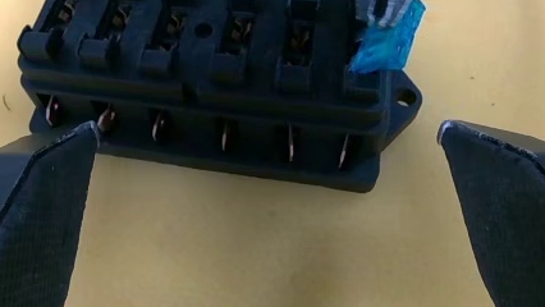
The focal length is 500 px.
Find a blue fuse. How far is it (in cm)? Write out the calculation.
Position in the image: (389, 37)
Endpoints: (369, 27), (411, 47)
Apparent size = sqrt((411 - 369)^2 + (47 - 27)^2) = 47 px
Actual size ≈ 1.0 cm
Depth = focal length * actual size / apparent size = 500 * 1.0 / 47 = 10.6 cm
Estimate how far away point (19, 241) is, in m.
0.067
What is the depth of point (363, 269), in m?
0.123
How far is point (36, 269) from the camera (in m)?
0.071
